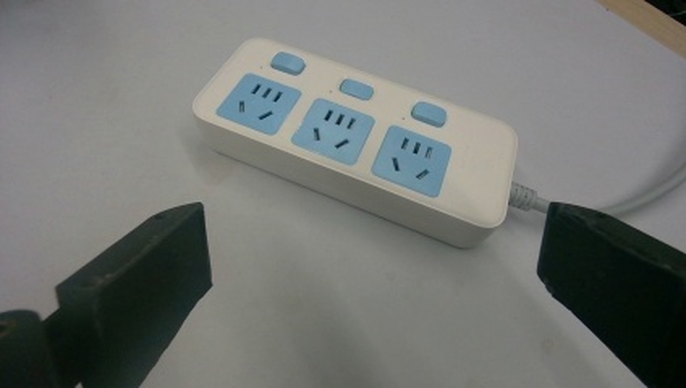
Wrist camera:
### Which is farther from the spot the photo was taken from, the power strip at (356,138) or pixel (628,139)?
pixel (628,139)

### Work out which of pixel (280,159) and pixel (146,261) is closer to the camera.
pixel (146,261)

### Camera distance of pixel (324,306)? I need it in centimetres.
16.4

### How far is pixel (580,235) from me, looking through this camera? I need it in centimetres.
7.9

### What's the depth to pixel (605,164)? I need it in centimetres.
22.1

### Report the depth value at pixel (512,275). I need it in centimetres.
17.9

